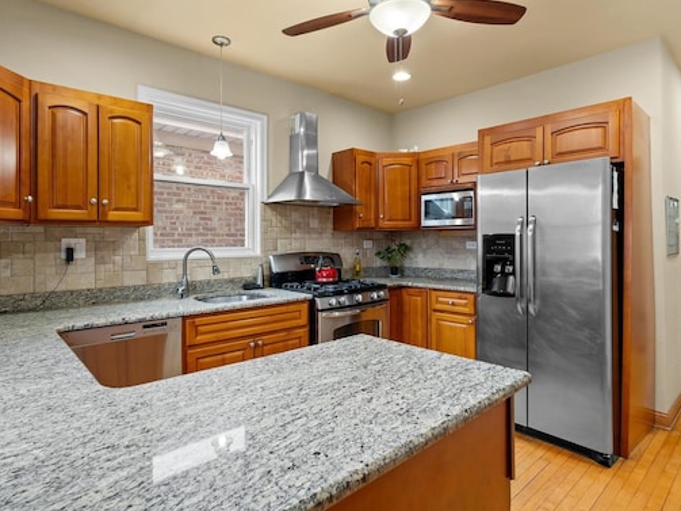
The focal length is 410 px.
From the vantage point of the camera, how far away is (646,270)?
9.11ft

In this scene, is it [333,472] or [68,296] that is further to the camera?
[68,296]

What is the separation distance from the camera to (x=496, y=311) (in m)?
2.97

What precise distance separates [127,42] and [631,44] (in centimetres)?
369

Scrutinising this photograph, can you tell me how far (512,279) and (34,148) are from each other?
306cm

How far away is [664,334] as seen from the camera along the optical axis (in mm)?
2942

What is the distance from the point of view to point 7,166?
6.87 ft

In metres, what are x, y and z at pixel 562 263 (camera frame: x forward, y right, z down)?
(2.61, 1.42, 0.05)

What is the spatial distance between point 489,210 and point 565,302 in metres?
0.81

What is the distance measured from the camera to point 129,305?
8.93 ft

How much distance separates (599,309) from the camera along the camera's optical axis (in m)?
2.47

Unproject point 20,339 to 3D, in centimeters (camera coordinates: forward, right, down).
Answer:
(178, -138, 36)

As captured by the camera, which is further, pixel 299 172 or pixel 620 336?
pixel 299 172

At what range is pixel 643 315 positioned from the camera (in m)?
2.74

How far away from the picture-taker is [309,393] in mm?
1064

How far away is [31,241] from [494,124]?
3.87m

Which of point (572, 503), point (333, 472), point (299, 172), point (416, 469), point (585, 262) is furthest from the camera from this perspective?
point (299, 172)

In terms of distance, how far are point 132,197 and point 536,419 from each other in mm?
3034

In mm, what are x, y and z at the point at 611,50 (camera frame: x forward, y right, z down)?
(3104, 2095, -1583)

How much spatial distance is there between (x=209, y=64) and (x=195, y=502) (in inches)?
133

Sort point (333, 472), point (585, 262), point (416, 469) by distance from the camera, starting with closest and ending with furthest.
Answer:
point (333, 472) < point (416, 469) < point (585, 262)

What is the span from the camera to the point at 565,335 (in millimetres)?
2621
